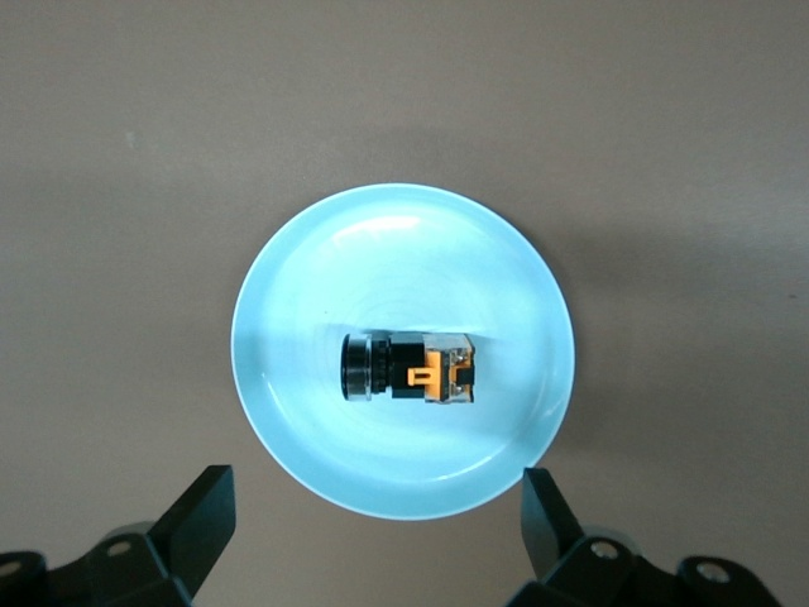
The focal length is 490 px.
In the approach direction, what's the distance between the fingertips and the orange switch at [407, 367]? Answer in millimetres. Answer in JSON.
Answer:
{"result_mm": 80}
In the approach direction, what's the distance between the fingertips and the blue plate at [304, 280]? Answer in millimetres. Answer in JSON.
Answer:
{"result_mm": 116}
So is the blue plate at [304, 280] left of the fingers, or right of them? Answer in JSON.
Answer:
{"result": "left"}
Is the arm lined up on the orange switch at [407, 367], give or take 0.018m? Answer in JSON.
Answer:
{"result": false}
